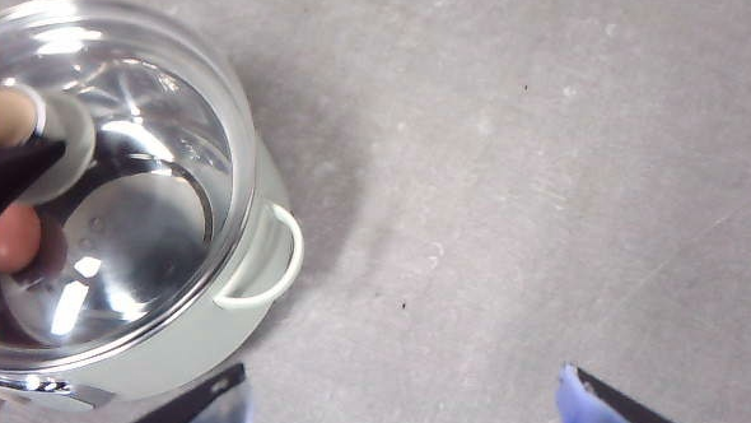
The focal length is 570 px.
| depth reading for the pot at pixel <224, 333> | 390 millimetres |
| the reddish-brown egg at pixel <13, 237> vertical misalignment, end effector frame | 52 millimetres down |
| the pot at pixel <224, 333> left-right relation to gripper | Left |
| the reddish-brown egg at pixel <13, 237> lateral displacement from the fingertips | 270 millimetres to the left |
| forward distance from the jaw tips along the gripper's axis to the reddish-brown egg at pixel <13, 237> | 263 millimetres |
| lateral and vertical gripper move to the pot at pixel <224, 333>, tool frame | 122 millimetres to the left, 110 millimetres down |
